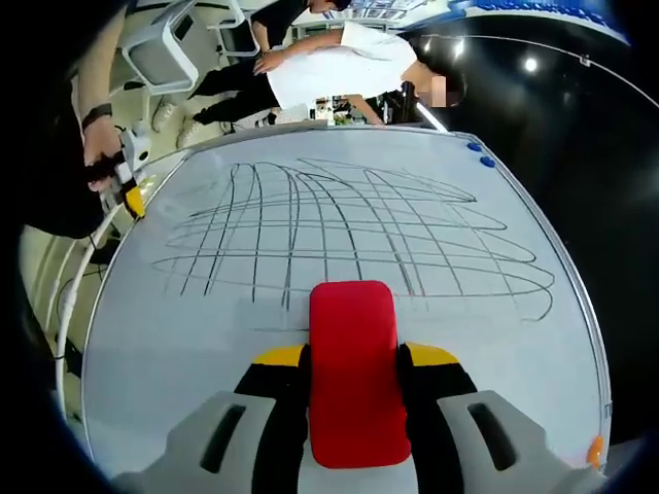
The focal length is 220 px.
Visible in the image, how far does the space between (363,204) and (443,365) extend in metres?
0.161

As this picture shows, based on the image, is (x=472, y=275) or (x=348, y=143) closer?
(x=472, y=275)

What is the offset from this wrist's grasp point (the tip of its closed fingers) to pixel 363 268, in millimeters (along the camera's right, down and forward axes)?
(0, -41, 33)

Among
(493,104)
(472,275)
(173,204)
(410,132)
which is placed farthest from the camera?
(493,104)

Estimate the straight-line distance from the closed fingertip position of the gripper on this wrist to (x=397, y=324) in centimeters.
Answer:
2.2

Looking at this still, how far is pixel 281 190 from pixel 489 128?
273.5cm

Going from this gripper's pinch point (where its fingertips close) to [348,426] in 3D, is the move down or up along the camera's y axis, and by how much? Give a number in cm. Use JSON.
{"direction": "down", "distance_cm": 3.5}

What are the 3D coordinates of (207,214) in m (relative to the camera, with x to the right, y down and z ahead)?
(-0.162, -0.040, 0.210)

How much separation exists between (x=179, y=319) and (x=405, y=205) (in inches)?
9.07

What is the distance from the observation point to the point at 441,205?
20.4 centimetres

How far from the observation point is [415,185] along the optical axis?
0.741 feet

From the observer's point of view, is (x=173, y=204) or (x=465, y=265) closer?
(x=465, y=265)

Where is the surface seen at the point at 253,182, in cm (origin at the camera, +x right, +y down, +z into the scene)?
(-11.7, -8.3, 24.3)

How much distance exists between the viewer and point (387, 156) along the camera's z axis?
268 millimetres

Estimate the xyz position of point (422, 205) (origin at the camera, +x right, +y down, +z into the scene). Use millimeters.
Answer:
(74, -44, 205)

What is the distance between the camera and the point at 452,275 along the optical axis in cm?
15.4

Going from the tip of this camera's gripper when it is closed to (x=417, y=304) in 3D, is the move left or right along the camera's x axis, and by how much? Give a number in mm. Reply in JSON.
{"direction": "right", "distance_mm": 36}

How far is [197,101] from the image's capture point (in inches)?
38.82

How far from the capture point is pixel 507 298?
137mm

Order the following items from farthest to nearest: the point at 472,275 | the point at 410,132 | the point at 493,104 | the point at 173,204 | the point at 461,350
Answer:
1. the point at 493,104
2. the point at 410,132
3. the point at 173,204
4. the point at 472,275
5. the point at 461,350

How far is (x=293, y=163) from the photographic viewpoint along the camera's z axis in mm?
265

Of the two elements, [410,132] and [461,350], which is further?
[410,132]

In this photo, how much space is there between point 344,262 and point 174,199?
0.917 ft

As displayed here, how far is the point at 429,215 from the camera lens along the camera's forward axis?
0.195m

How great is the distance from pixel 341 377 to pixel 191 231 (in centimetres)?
21.4

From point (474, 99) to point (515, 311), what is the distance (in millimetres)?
3073

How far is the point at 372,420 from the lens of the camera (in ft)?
0.280
